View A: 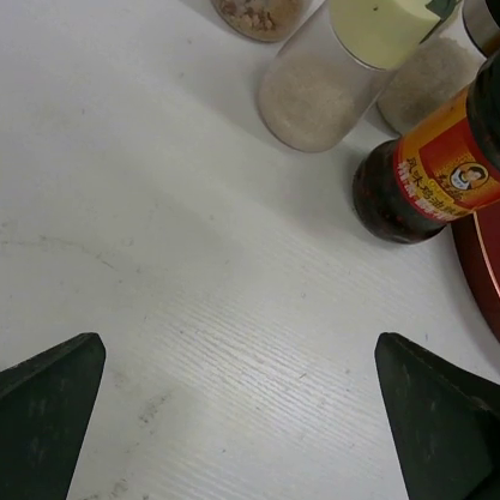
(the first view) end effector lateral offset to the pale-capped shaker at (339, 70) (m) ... right by 0.048
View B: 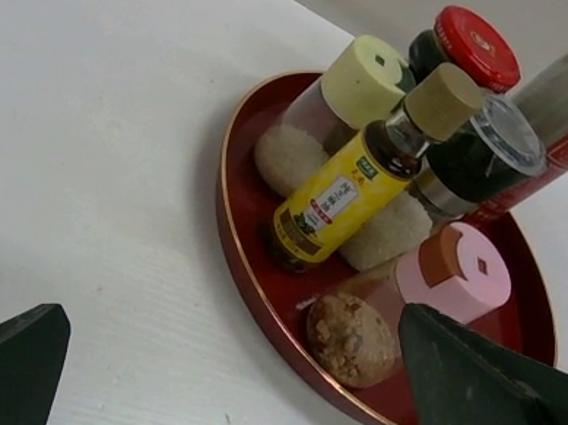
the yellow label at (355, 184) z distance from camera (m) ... 0.298
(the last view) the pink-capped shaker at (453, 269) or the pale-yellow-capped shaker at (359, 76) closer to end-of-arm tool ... pink-capped shaker
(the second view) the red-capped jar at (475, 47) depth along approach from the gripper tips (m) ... 0.232
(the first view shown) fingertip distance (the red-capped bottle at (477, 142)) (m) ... 0.146
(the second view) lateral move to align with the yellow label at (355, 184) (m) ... right by 0.060
